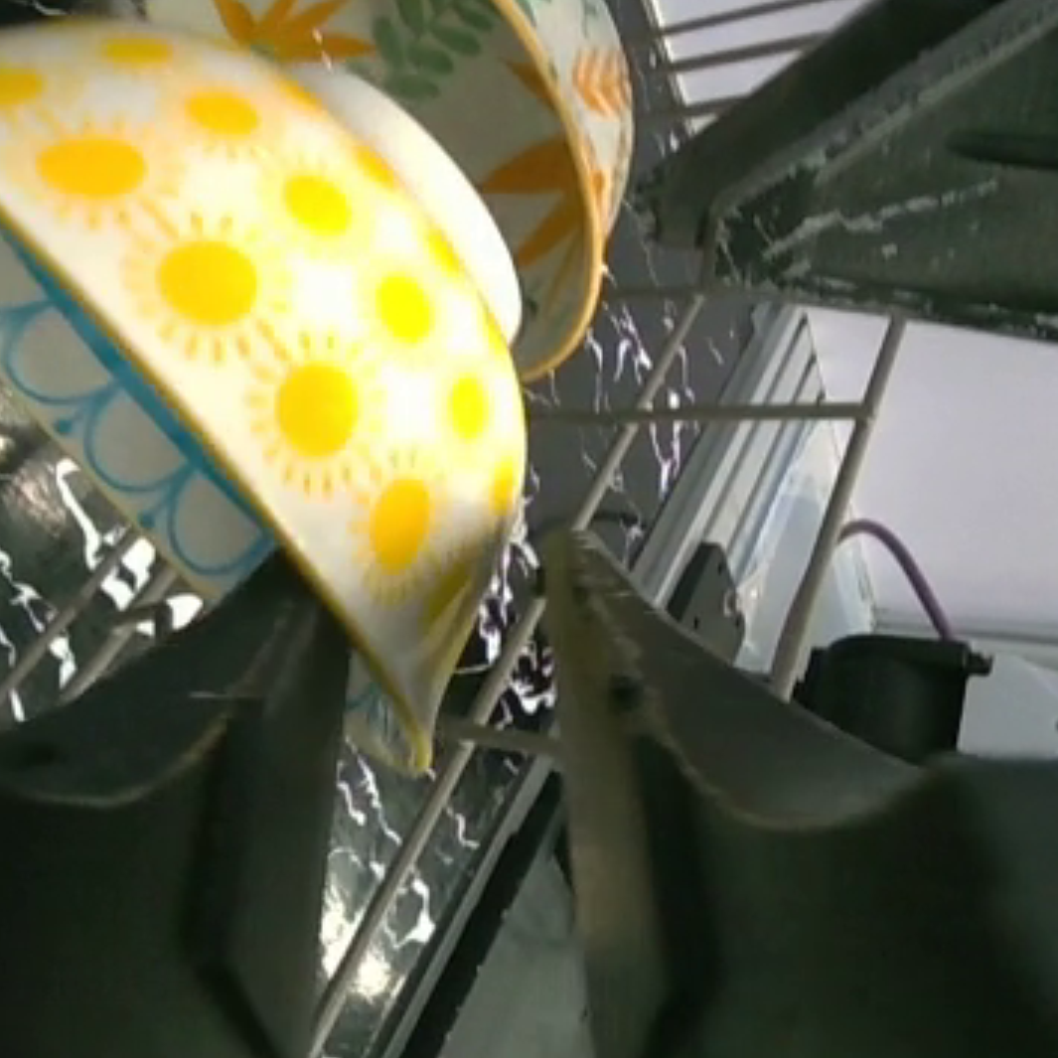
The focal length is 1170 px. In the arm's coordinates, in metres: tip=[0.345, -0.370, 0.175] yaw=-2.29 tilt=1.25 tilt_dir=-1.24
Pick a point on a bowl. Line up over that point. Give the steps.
Bowl: pixel (210, 287)
Going straight down, the gripper lands at: (160, 537)
Offset right in the image ≈ -0.045 m (measured parallel to the ground, though from here the point appears right of the landing spot)
Offset up in the image ≈ 0.026 m
Image right, in the arm's axes = (cos(yaw), sin(yaw)) = (cos(-2.29), sin(-2.29)) = (-0.659, -0.752)
Image up, in the arm's axes = (-sin(yaw), cos(yaw)) = (0.752, -0.659)
Move = offset right * image right + offset up * image up = -0.045 * (-0.659, -0.752) + 0.026 * (0.752, -0.659) = (0.049, 0.017) m
Target = tip + move = (0.345, -0.370) + (0.049, 0.017) = (0.394, -0.353) m
Length of the move = sqrt(0.049^2 + 0.017^2) = 0.052 m
Already lined up (within 0.02 m)? 0.052 >= 0.02, so no
